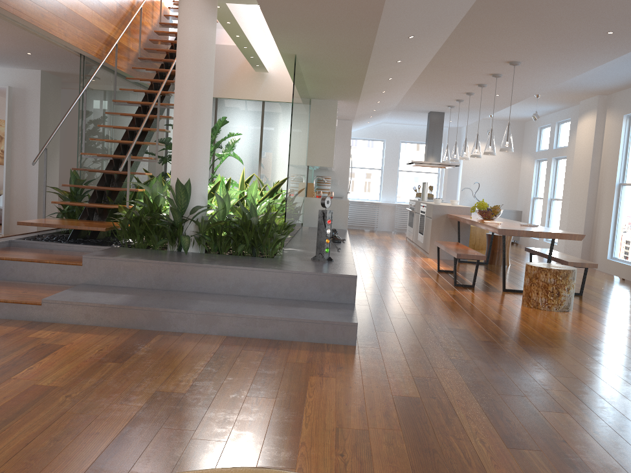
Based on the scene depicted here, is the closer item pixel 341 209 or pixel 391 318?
pixel 391 318

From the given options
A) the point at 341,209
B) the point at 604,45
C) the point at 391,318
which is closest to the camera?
the point at 391,318

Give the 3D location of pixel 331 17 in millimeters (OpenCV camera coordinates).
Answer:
(115, -1621, 4234)

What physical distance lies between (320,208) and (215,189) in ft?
9.66

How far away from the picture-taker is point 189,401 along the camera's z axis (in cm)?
266

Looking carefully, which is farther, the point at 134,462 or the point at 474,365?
the point at 474,365

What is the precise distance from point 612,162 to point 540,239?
3.00 metres

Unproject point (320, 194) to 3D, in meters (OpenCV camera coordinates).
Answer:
(0.07, -0.65, 8.81)

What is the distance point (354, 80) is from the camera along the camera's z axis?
674cm

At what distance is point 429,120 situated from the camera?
10.9m

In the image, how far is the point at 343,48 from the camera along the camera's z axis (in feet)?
17.0

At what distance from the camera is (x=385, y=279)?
6503 millimetres

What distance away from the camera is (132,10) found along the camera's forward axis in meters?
7.44

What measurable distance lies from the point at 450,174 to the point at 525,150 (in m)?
1.75

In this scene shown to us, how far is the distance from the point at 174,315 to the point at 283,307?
76 cm

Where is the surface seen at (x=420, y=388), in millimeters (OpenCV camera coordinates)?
(555, 804, 3035)

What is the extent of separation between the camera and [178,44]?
16.0 feet

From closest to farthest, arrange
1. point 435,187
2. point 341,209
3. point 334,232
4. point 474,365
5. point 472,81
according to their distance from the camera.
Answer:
1. point 474,365
2. point 334,232
3. point 472,81
4. point 341,209
5. point 435,187

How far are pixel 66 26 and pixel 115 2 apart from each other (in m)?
1.35

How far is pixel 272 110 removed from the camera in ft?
30.1

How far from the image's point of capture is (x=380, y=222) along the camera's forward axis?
13.7 m

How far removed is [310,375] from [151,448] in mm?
1115

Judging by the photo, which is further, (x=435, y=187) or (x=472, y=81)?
(x=435, y=187)
